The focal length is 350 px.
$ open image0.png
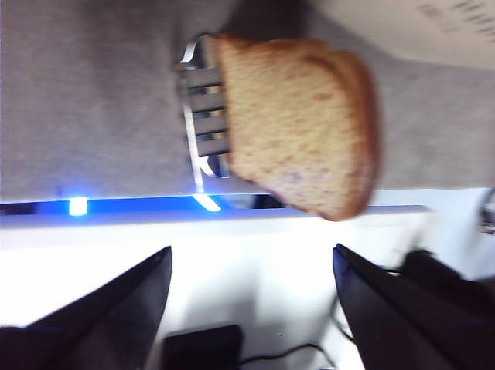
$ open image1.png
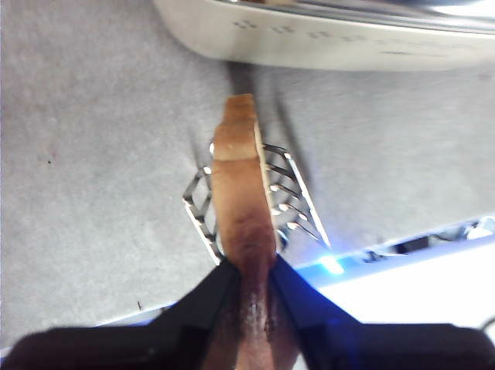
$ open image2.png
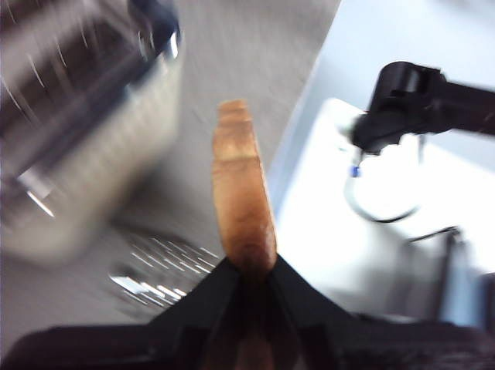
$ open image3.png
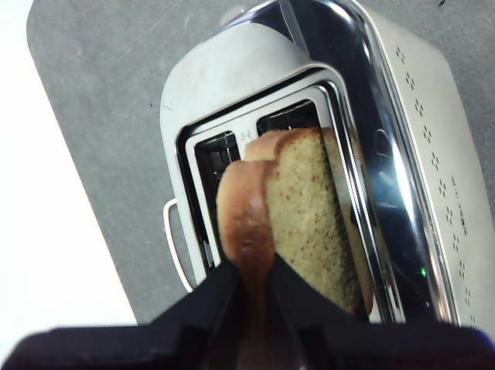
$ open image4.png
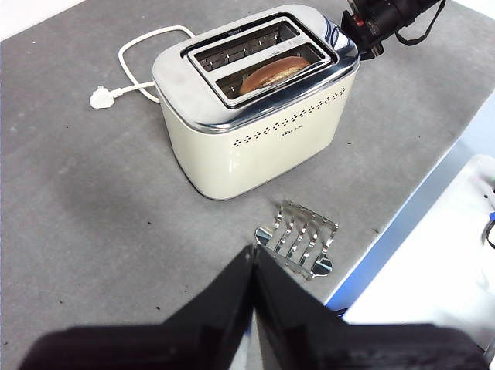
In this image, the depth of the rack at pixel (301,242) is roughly 50.0 cm.
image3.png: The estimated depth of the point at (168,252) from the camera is 56.4 cm.
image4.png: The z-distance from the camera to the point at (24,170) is 54.8 cm.
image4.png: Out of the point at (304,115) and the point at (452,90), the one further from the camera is the point at (452,90).
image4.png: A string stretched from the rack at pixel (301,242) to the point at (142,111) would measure 35.6 cm.
